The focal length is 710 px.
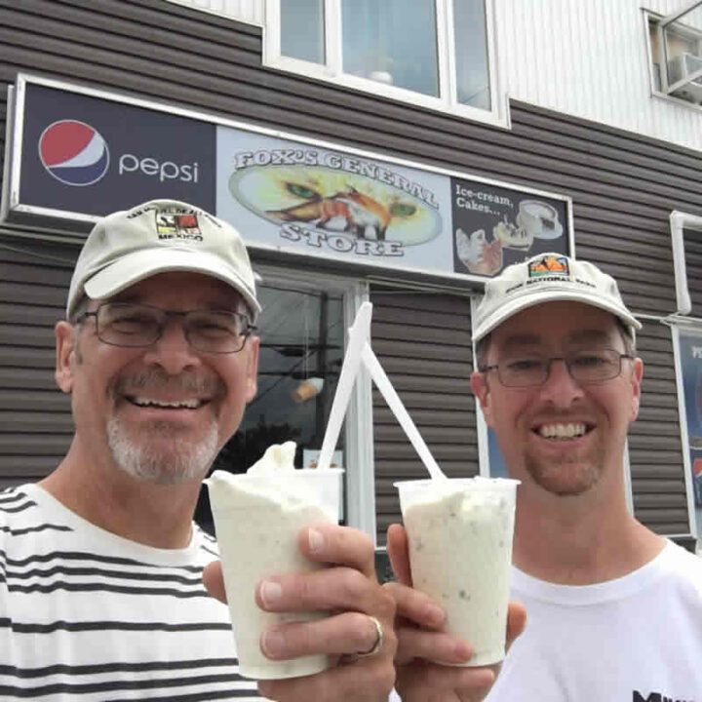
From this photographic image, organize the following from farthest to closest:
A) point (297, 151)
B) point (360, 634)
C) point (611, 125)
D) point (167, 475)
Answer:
point (611, 125), point (297, 151), point (167, 475), point (360, 634)

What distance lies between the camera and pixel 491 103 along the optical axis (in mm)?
7527

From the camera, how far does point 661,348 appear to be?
26.8ft

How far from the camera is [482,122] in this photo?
7.33 meters

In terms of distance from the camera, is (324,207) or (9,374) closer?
(9,374)

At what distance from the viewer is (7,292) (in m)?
5.15

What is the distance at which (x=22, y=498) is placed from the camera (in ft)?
6.08

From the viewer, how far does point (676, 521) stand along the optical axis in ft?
25.7

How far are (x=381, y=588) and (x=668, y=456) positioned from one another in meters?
7.58

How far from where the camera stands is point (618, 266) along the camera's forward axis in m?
8.06

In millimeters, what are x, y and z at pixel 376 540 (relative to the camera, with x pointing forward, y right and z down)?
(6172, 224, 1642)

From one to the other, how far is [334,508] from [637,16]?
30.6 feet

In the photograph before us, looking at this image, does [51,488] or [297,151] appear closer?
[51,488]

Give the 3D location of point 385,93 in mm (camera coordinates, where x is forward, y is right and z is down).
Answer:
(6898, 335, -2496)

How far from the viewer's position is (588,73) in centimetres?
818

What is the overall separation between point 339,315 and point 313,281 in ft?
1.41

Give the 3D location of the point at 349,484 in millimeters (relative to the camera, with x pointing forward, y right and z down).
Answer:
(6309, -13, 1178)

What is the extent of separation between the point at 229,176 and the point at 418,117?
86.6 inches

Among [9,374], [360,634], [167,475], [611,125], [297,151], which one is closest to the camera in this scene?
[360,634]

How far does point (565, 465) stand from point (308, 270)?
452cm

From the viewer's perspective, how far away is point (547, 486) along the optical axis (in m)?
1.99

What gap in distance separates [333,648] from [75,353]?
1.23m

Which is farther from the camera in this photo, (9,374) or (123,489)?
(9,374)
